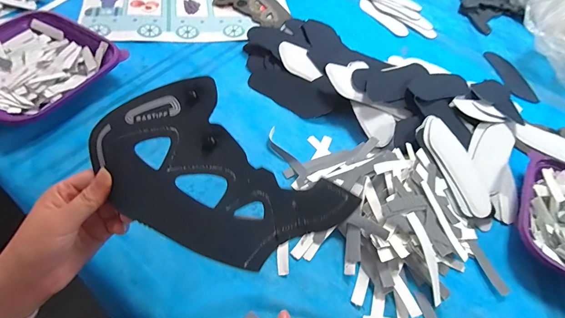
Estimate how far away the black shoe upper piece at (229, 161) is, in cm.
25.0
